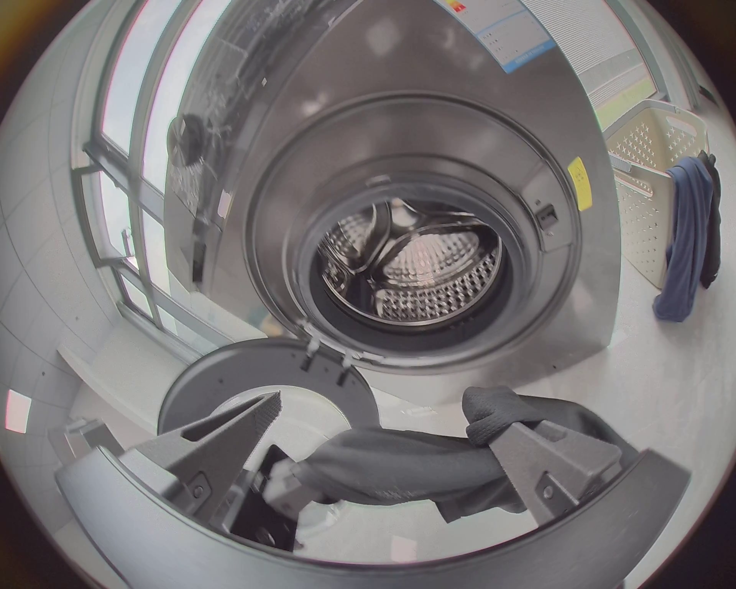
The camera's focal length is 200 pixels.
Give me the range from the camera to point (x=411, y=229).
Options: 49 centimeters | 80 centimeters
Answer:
49 centimeters
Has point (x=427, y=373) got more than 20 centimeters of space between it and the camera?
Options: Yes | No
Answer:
Yes
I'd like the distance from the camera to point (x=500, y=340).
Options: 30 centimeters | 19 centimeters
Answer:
30 centimeters
